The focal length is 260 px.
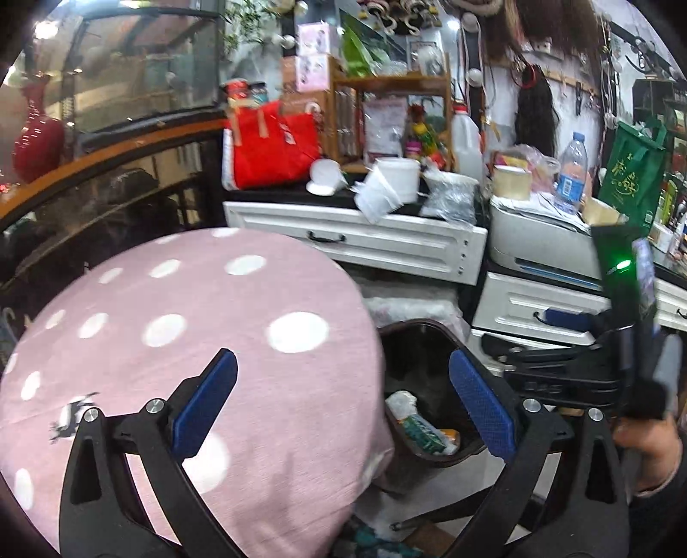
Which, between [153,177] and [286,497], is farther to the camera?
[153,177]

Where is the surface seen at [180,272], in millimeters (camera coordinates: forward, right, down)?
(425, -307, -11)

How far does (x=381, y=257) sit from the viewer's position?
661 mm

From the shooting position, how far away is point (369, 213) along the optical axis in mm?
600

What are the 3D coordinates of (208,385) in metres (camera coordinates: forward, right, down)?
(0.084, -0.051, 0.040)

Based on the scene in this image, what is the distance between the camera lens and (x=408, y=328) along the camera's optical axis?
1.772 feet

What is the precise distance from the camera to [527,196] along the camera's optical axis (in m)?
0.496

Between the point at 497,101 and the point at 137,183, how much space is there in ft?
6.167

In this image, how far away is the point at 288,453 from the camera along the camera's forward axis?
0.173 m

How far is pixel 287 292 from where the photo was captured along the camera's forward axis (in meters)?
0.362

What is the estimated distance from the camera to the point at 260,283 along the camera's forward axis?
1.268ft

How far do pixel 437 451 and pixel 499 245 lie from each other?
0.465m

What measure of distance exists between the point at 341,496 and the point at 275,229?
711 millimetres

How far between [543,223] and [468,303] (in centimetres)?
30.1

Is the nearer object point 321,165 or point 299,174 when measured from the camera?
point 321,165

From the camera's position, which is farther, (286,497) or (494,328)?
(494,328)

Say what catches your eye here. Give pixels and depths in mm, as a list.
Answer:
- bin (433, 327): 528 mm
- pink polka-dot cushion (193, 343): 277 mm
- carton (423, 431): 466 mm
- printer (541, 240): 443 mm
- red bag (274, 150): 671 mm

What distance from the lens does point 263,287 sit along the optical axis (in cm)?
37.6
